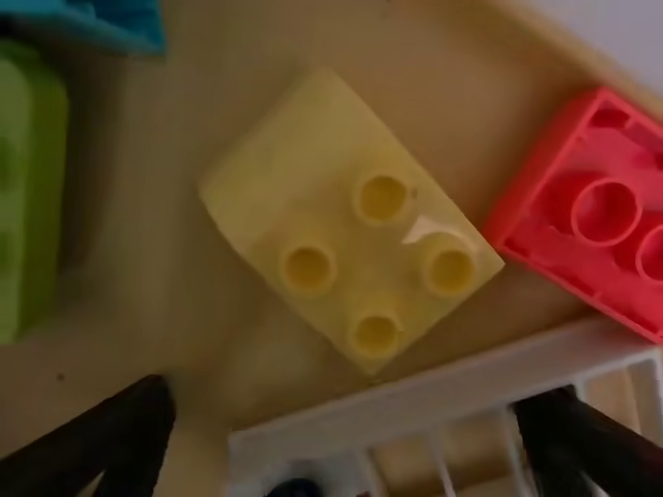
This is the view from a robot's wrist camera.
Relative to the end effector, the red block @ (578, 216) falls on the right.
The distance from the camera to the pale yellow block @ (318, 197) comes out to 3 inches.
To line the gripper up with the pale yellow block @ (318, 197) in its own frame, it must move 2 inches up.
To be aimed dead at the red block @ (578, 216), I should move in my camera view up.
